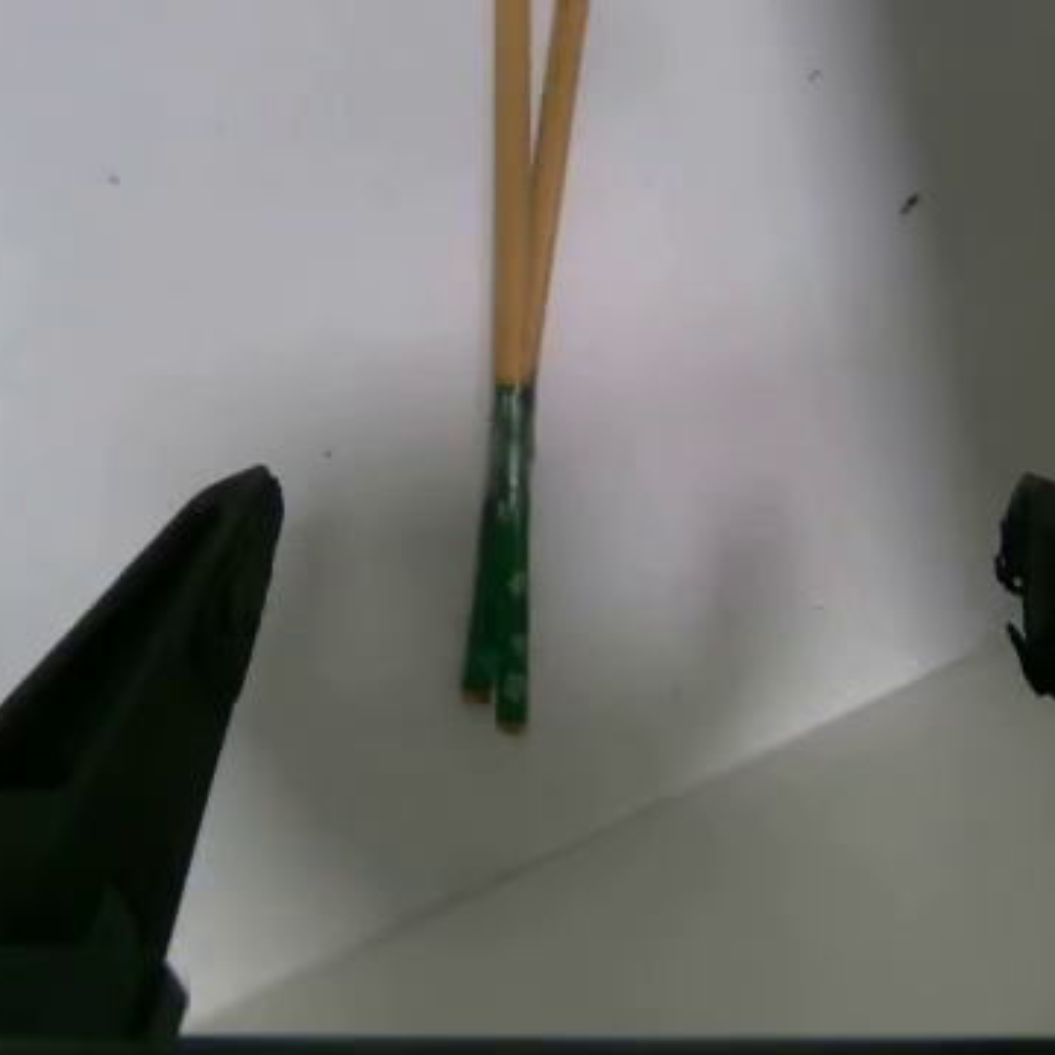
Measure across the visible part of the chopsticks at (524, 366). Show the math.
True size ~ 13.3 cm
Edges: (508, 731), (535, 131)
Apparent size = sqrt((535 - 508)**2 + (731 - 131)**2) = 601 px
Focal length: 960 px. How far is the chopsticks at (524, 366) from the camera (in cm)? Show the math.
Depth = focal length * true size / apparent size = 960 * 13.3 / 601 = 21.2 cm
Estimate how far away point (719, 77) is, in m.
0.218
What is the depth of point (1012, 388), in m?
0.254
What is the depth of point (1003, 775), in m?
0.214
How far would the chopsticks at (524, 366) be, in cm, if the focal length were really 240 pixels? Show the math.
Depth = focal length * true size / apparent size = 240 * 13.3 / 601 = 5.3 cm
